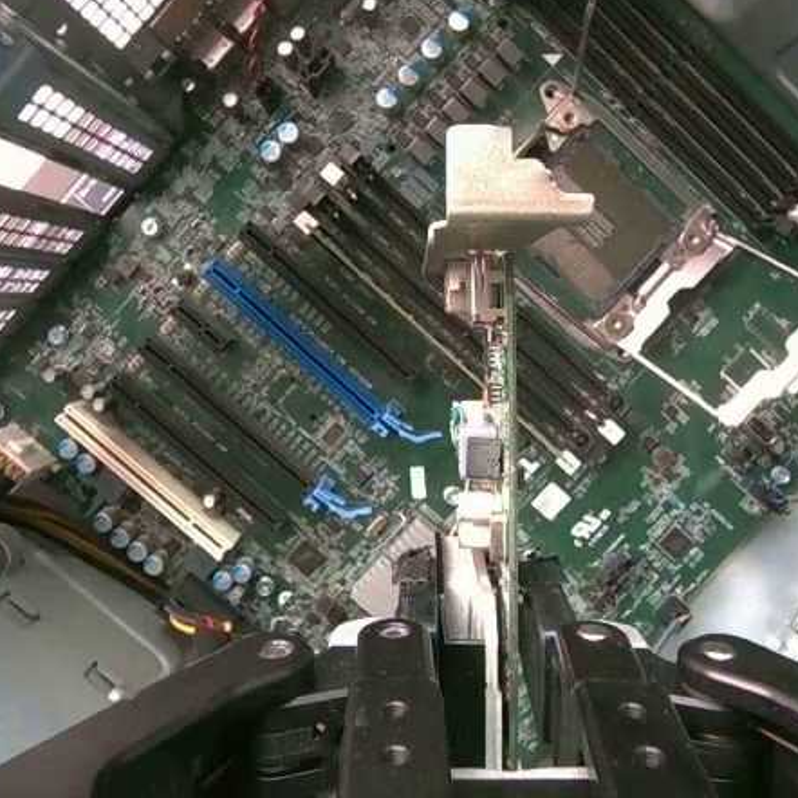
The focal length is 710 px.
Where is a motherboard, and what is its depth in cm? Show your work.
Location: (241, 381)
Opposite edges: (183, 81), (729, 554)
Span in the image = sqrt((729 - 183)**2 + (554 - 81)**2) = 722 px
True span ~ 29.6 cm
Depth = focal length * true span / span in the image = 710 * 29.6 / 722 = 29.1 cm
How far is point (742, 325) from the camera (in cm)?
29.7
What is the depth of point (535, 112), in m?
0.285
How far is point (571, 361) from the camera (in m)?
0.292
